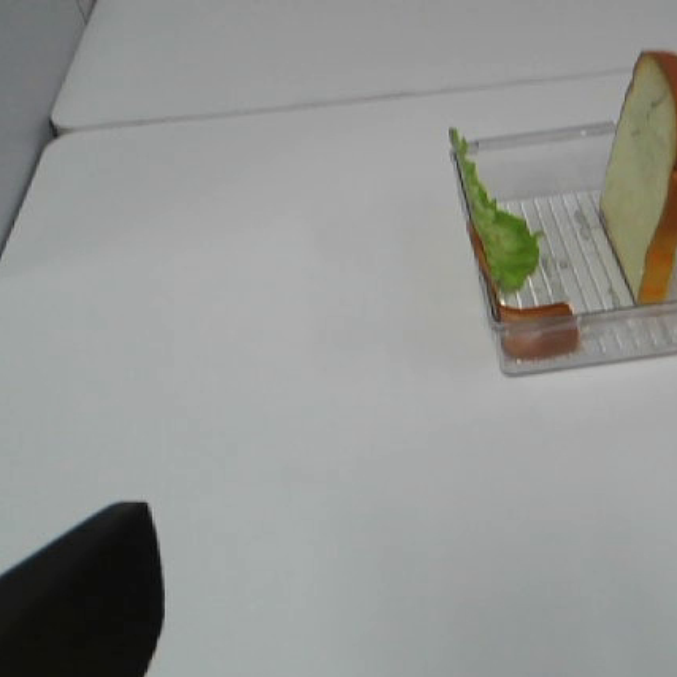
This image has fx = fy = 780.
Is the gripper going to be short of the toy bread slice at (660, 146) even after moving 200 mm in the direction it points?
yes
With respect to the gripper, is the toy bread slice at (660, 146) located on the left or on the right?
right
